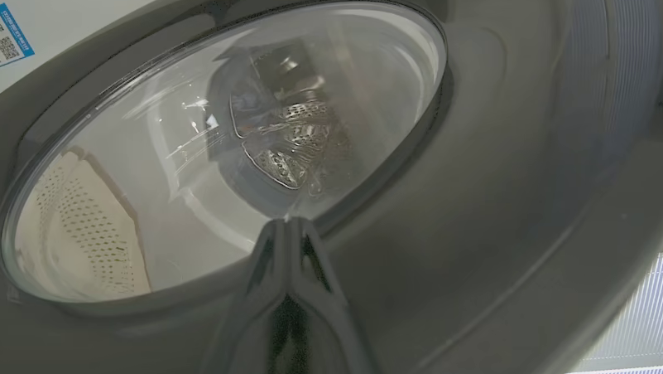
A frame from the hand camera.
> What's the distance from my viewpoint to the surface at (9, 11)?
43.9 cm.
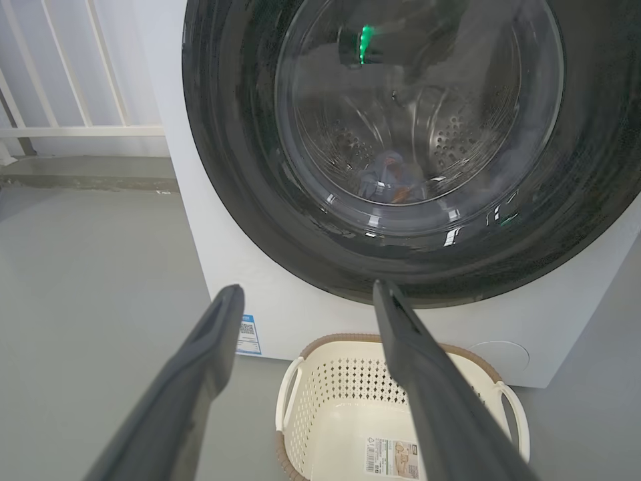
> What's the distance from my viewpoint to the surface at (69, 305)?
75.2 cm.
